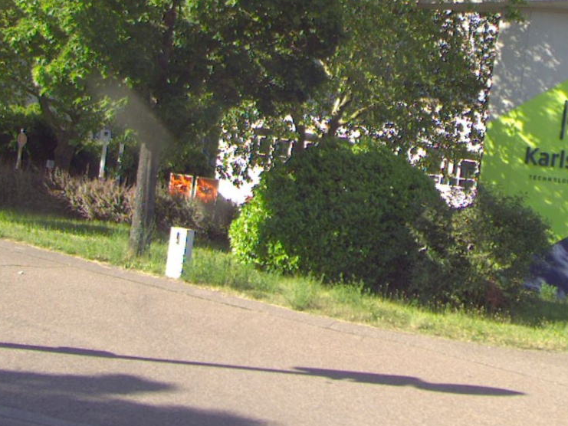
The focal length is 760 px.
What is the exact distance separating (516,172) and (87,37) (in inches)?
550

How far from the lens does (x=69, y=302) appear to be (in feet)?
28.9

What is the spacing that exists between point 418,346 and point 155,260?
5809 millimetres

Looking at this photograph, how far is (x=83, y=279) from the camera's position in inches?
417

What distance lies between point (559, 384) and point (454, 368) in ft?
3.78

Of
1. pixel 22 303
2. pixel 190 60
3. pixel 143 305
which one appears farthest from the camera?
pixel 190 60

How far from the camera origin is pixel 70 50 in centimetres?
1133

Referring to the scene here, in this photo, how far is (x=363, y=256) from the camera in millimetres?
14174

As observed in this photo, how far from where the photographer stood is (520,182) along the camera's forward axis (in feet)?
69.7

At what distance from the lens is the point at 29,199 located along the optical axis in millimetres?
26973

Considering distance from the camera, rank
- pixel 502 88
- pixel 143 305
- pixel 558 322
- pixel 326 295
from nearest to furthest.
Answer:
pixel 143 305 < pixel 326 295 < pixel 558 322 < pixel 502 88

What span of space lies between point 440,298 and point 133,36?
6.64 m

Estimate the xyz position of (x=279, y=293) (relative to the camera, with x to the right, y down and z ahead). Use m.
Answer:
(-0.07, 1.17, 11.45)

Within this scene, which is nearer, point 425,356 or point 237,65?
point 425,356

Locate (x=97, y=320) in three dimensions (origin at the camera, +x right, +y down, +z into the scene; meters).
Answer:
(-1.96, 1.09, 8.01)

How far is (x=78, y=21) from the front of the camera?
11026mm

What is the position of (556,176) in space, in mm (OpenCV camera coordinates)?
(7624, -973, 20983)

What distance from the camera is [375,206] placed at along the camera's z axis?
14.4m

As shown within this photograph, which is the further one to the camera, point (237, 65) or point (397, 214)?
point (397, 214)

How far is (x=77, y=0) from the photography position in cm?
1106

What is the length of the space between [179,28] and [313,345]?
623cm

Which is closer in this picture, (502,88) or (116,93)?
(116,93)

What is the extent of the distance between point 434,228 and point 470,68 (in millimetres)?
11842
